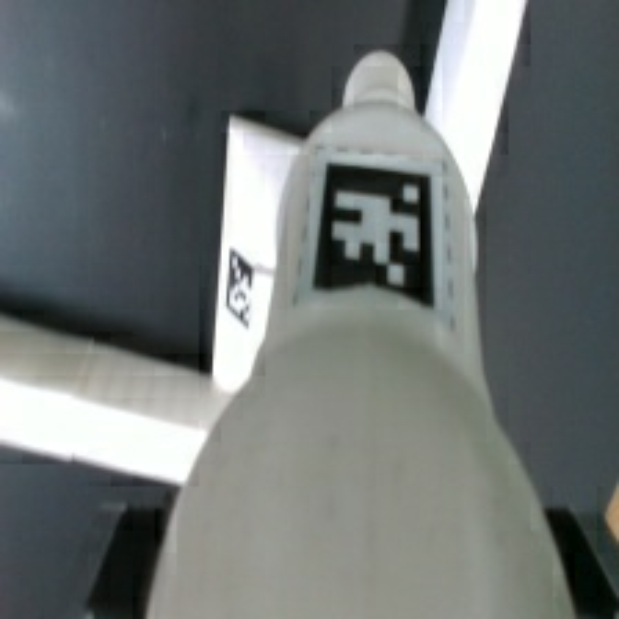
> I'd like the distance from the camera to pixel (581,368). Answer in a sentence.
Pixel (581,368) lies at roughly 26.9 centimetres from the camera.
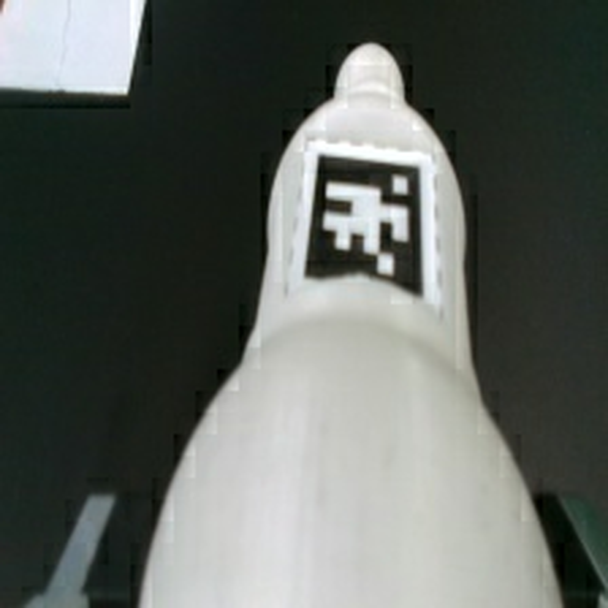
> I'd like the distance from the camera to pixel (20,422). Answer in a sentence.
Pixel (20,422) lies at roughly 10.8 centimetres from the camera.
